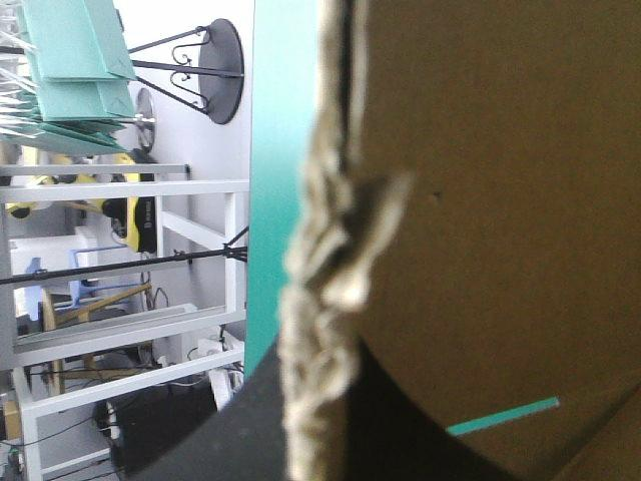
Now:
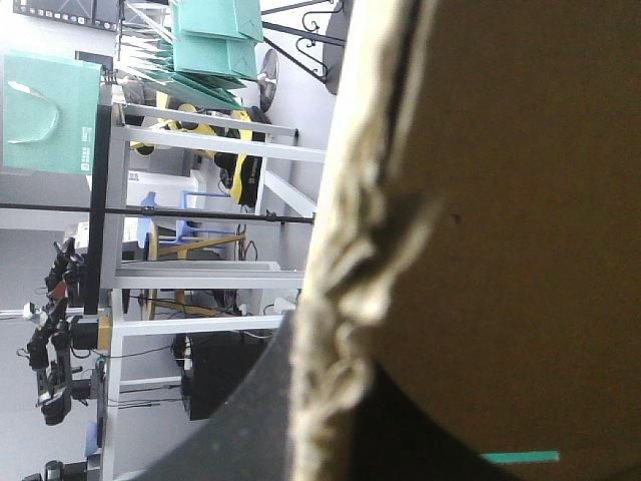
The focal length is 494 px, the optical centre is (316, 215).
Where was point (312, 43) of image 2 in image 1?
[187, 76]
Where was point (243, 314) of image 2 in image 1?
[165, 365]
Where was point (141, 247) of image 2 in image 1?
[34, 319]
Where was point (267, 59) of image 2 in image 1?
[141, 99]
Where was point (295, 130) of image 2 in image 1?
[186, 166]
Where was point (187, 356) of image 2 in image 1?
[113, 423]
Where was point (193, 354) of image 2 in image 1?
[119, 419]
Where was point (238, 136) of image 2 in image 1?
[125, 180]
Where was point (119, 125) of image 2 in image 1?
out of view
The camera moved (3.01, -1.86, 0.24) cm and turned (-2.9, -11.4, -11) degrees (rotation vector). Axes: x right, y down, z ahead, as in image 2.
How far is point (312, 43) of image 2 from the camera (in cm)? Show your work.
Match in image 1: (187, 76)
Lens distortion: small
Corrected for the turn = (187, 76) rotated by (2.9, 11.4, 11) degrees = (317, 40)
Shift in x = 317 - 312 = 5 px, too small to triangulate
Estimated depth ≈ 262.0 cm
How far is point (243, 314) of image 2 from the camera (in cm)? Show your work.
Match in image 1: (165, 365)
Lens distortion: small
Corrected for the turn = (165, 365) rotated by (2.9, 11.4, 11) degrees = (247, 312)
Shift in x = 247 - 243 = 4 px, too small to triangulate
Estimated depth ≈ 348.5 cm
